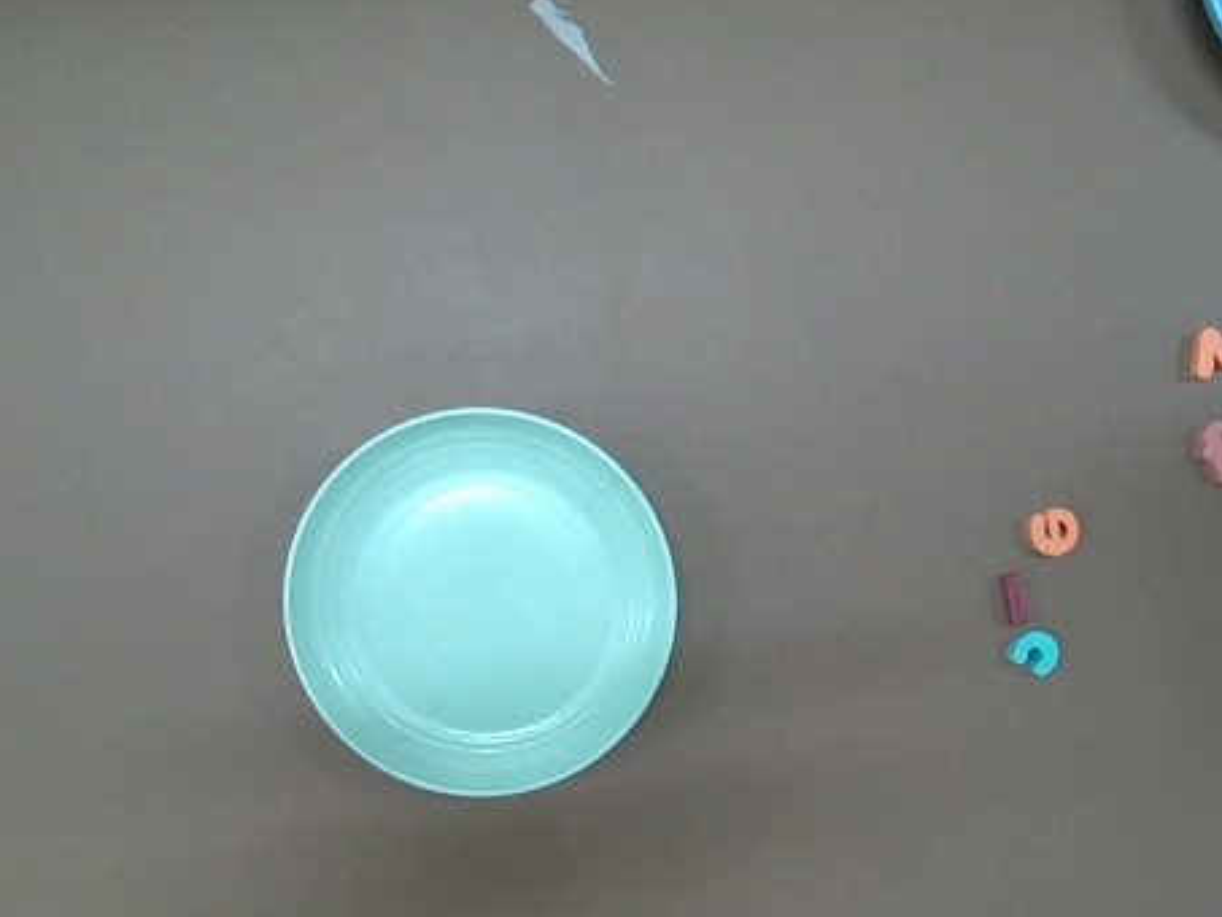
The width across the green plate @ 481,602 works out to 199 mm.
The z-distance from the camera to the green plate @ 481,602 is 549 mm.
